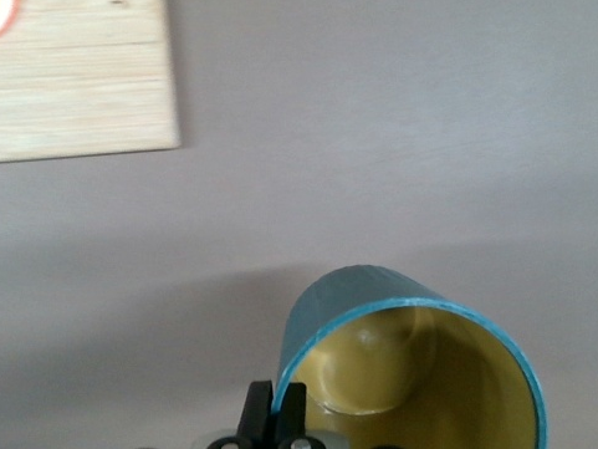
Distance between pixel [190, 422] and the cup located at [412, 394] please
18.2 centimetres

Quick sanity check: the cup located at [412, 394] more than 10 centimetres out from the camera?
yes

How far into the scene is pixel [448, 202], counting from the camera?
33.5 centimetres

